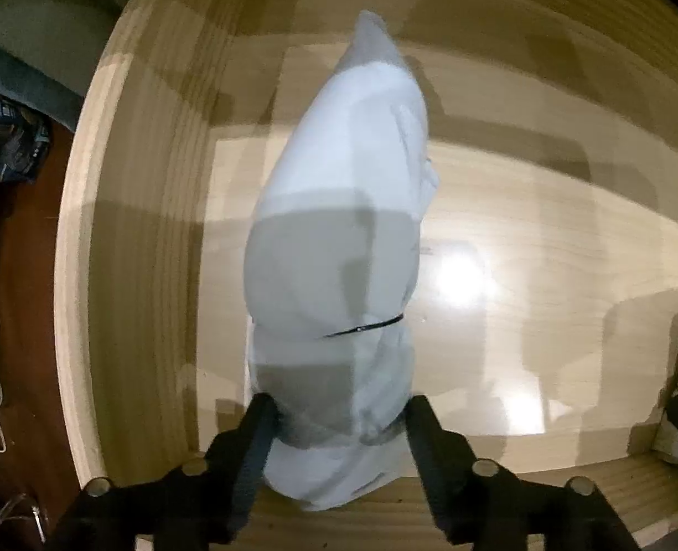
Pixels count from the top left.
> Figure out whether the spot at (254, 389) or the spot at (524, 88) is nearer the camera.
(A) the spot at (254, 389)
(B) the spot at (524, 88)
A
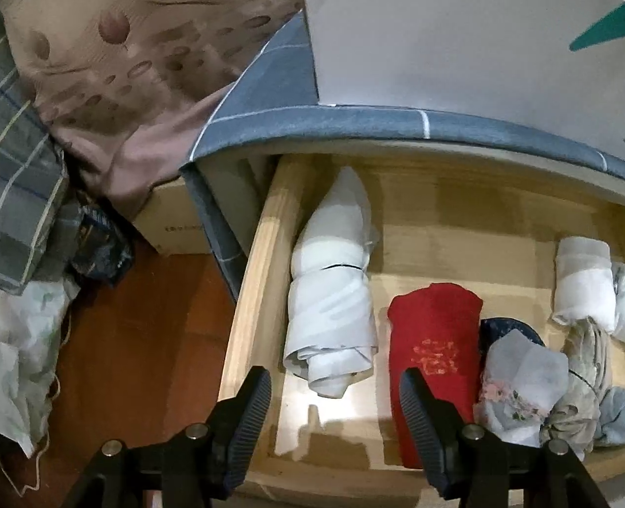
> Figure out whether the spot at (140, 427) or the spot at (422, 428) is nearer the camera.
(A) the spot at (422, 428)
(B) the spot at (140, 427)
A
